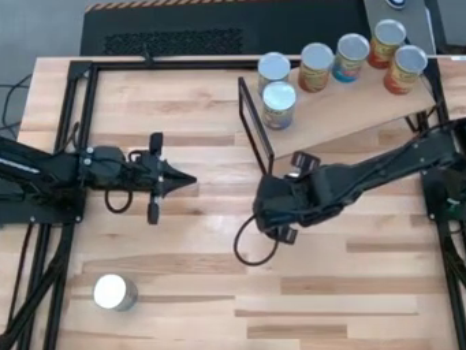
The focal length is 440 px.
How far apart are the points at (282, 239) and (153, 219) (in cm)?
25.2
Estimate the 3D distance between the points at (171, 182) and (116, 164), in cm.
13.6
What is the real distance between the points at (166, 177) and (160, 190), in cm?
5.0
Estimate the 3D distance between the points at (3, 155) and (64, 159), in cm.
11.3
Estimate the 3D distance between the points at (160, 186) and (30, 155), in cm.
24.6
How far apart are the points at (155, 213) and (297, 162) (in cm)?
29.5
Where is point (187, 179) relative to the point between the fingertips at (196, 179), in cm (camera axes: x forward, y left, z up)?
-1.3, 1.6, 0.2
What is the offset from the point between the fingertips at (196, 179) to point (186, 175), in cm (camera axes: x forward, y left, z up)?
-1.1, 1.9, 1.0
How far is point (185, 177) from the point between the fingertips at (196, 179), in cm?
2.6
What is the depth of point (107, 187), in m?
0.86
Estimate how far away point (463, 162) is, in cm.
65.2
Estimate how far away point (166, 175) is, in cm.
91.2
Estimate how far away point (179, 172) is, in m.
0.91
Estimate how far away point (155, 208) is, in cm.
84.9
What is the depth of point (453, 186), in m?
0.89
